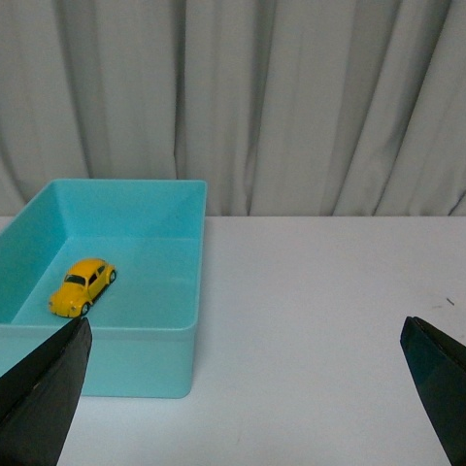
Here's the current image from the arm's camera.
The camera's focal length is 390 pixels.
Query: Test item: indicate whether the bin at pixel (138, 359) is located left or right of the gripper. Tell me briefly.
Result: Left!
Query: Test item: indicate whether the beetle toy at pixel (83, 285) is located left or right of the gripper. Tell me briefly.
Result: Left!
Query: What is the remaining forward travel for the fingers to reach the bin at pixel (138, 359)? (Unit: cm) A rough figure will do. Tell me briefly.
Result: Still 16 cm.
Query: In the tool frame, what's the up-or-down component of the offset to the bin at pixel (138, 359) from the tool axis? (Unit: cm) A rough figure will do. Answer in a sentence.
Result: I'd say 19 cm down.
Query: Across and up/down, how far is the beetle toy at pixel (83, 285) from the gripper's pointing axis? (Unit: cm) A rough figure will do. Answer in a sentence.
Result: Move 15 cm left and 21 cm down.
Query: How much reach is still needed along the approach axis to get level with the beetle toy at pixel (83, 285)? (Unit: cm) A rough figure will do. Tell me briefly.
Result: The beetle toy at pixel (83, 285): 29 cm.
